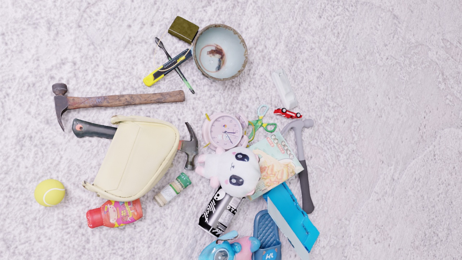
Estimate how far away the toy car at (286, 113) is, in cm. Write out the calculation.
Edge pixels: (275, 109), (300, 117)
True size ≈ 8.6 cm
Apparent size = √((300 - 275)² + (117 - 109)²) = 26 px
Focal length ≈ 330 px
Distance = focal length · true size / apparent size = 330 · 8.6 / 26 = 109.2 cm
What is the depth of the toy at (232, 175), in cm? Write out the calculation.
Edge pixels: (195, 171), (260, 171)
True size ≈ 17.8 cm
Apparent size = 260 - 195 = 65 px
Distance = focal length · true size / apparent size = 330 · 17.8 / 65 = 90.4 cm
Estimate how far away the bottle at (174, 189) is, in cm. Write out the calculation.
Edge pixels: (156, 203), (188, 176)
True size ≈ 11.4 cm
Apparent size = √((188 - 156)² + (203 - 176)²) = 42 px
Distance = focal length · true size / apparent size = 330 · 11.4 / 42 = 89.6 cm
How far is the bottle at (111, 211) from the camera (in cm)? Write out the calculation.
Edge pixels: (86, 215), (142, 212)
True size ≈ 14.5 cm
Apparent size = √((142 - 86)² + (215 - 212)²) = 56 px
Distance = focal length · true size / apparent size = 330 · 14.5 / 56 = 85.4 cm
